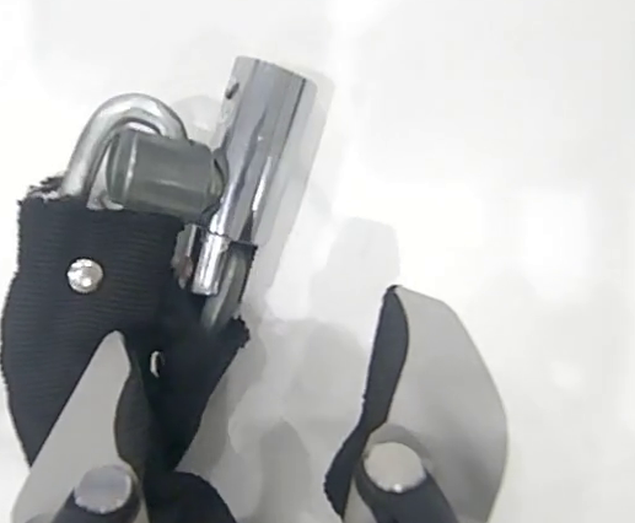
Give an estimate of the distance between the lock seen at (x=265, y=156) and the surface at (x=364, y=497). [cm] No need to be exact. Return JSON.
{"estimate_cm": 7}
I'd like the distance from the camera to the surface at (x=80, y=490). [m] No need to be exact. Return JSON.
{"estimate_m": 0.08}
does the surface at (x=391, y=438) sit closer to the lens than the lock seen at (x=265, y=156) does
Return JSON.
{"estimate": true}
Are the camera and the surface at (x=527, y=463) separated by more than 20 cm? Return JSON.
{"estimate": false}
